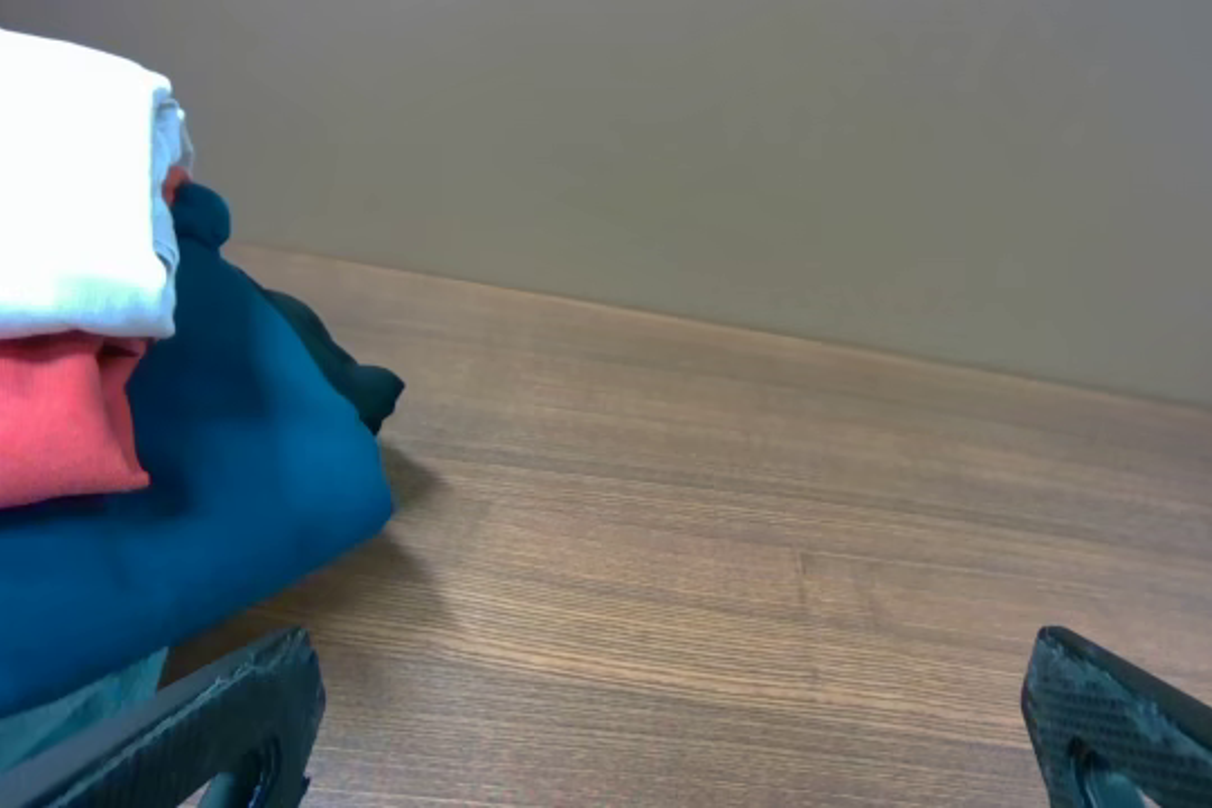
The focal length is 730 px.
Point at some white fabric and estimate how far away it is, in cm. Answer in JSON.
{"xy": [72, 120], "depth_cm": 23.1}
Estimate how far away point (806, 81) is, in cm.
51.5
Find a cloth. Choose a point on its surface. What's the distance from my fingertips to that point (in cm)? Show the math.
Where the fingertips would meet: pixel (672, 664), depth: about 9.5 cm
Cloth: pixel (46, 429), depth: about 19.5 cm
Forward = object depth - fingertip depth = 19.5 - 9.5 = 10.0 cm
Right of the fingertips: about -17.0 cm
Down from the fingertips: about -2.7 cm
Distance = sqrt(forward^2 + right^2 + down^2) = sqrt(10.0^2 + (-17.0)^2 + (-2.7)^2) = 19.9 cm
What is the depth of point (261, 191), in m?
0.58
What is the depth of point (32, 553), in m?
0.20
